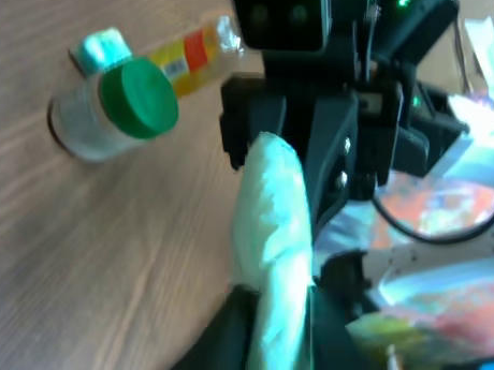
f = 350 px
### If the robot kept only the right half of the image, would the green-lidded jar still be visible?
No.

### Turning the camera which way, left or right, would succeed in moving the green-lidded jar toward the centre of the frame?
Left.

